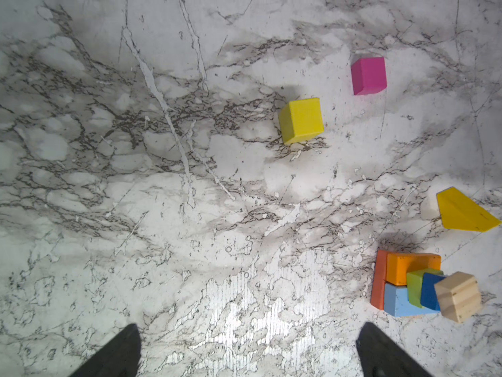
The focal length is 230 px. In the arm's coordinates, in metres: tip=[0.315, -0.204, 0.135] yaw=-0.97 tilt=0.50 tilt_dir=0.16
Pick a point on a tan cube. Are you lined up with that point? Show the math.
Tan cube: pixel (458, 288)
Where the gripper would land: (214, 261)
Gap right in the image ≈ 0.197 m
Gap up in the image ≈ -0.015 m
Image right, in the arm's axes = (cos(yaw), sin(yaw)) = (cos(-0.97), sin(-0.97)) = (0.565, -0.825)
Image up, in the arm's axes = (-sin(yaw), cos(yaw)) = (0.825, 0.565)
Move = gap right × image right + gap up × image up = 0.197 × (0.565, -0.825) + (-0.015) × (0.825, 0.565) = (0.099, -0.171) m
New position = tip + move = (0.315, -0.204) + (0.099, -0.171) = (0.414, -0.375) m
Distance to move = √(0.099² + (-0.171)²) = 0.198 m
Lined up (within 0.02 m)? 0.198 ≥ 0.02, so no
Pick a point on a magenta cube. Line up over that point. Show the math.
Magenta cube: pixel (368, 75)
Where the gripper would land: (214, 261)
Gap right in the image ≈ 0.156 m
Gap up in the image ≈ 0.177 m
Image right, in the arm's axes = (cos(yaw), sin(yaw)) = (cos(-0.97), sin(-0.97)) = (0.565, -0.825)
Image up, in the arm's axes = (-sin(yaw), cos(yaw)) = (0.825, 0.565)
Move = gap right × image right + gap up × image up = 0.156 × (0.565, -0.825) + 0.177 × (0.825, 0.565) = (0.234, -0.029) m
New position = tip + move = (0.315, -0.204) + (0.234, -0.029) = (0.549, -0.233) m
Distance to move = √(0.234² + (-0.029)²) = 0.236 m
Already lined up (within 0.02 m)? 0.236 ≥ 0.02, so no
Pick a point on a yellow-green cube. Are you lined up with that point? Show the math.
Yellow-green cube: pixel (300, 115)
Where the gripper would land: (214, 261)
Gap right in the image ≈ 0.075 m
Gap up in the image ≈ 0.127 m
Image right, in the arm's axes = (cos(yaw), sin(yaw)) = (cos(-0.97), sin(-0.97)) = (0.565, -0.825)
Image up, in the arm's axes = (-sin(yaw), cos(yaw)) = (0.825, 0.565)
Move = gap right × image right + gap up × image up = 0.075 × (0.565, -0.825) + 0.127 × (0.825, 0.565) = (0.147, 0.010) m
New position = tip + move = (0.315, -0.204) + (0.147, 0.010) = (0.462, -0.194) m
Distance to move = √(0.147² + 0.010²) = 0.147 m
Lined up (within 0.02 m)? 0.147 ≥ 0.02, so no
